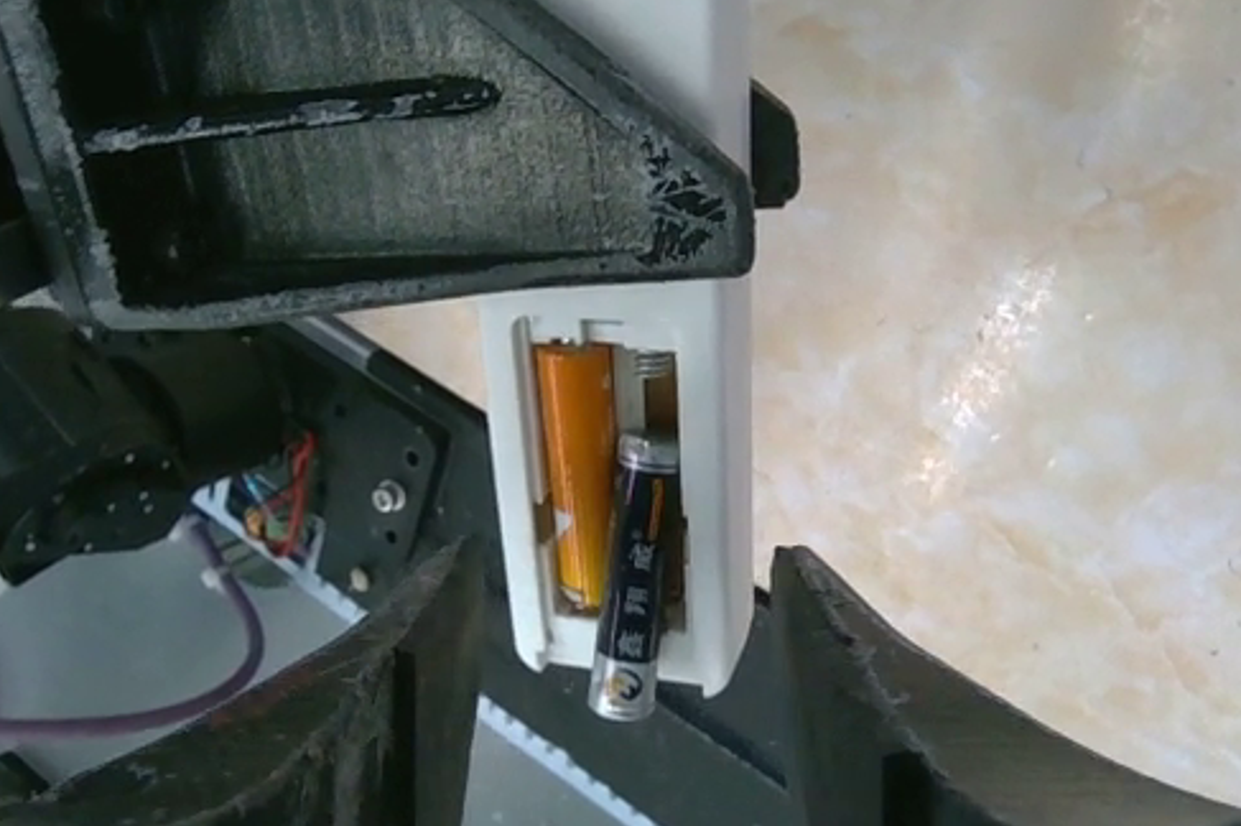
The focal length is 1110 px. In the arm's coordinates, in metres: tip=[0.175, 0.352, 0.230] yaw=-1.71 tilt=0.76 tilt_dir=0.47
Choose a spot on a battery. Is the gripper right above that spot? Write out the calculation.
Battery: pixel (651, 511)
Spot straight below the gripper: (661, 537)
Gap right in the picture ≈ -0.002 m
Gap up in the picture ≈ 0.003 m
Picture right, in the arm's axes = (cos(yaw), sin(yaw)) = (cos(-1.71), sin(-1.71)) = (-0.139, -0.990)
Picture up, in the arm's axes = (-sin(yaw), cos(yaw)) = (0.990, -0.139)
Move = gap right × picture right + gap up × picture up = -0.002 × (-0.139, -0.990) + 0.003 × (0.990, -0.139) = (0.003, 0.002) m
New position = tip + move = (0.175, 0.352) + (0.003, 0.002) = (0.178, 0.354) m
Distance to move = √(0.003² + 0.002²) = 0.004 m
Lined up (within 0.02 m)? 0.004 < 0.02, so yes
